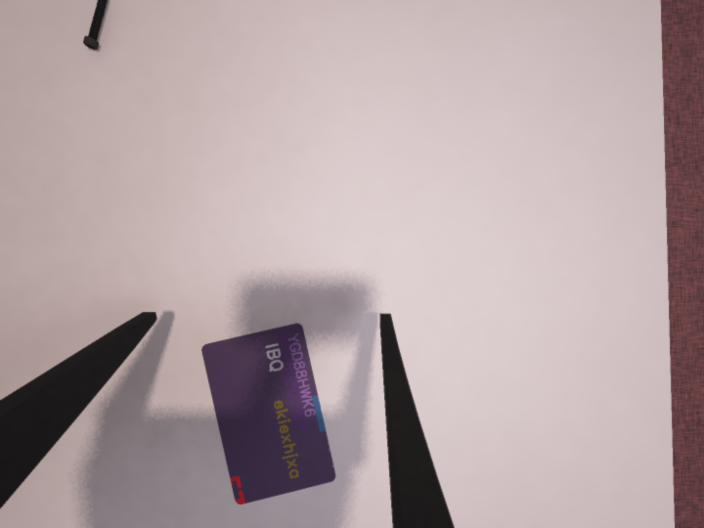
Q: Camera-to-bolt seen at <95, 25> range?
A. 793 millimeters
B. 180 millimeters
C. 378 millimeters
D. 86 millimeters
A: B
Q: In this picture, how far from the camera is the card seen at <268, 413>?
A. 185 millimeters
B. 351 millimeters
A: A
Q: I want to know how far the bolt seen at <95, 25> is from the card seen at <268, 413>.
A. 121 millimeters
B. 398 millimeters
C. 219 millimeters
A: C
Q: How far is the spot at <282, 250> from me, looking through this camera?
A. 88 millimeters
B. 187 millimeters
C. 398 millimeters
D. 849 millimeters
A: B
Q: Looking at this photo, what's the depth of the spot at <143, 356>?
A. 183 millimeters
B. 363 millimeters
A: A
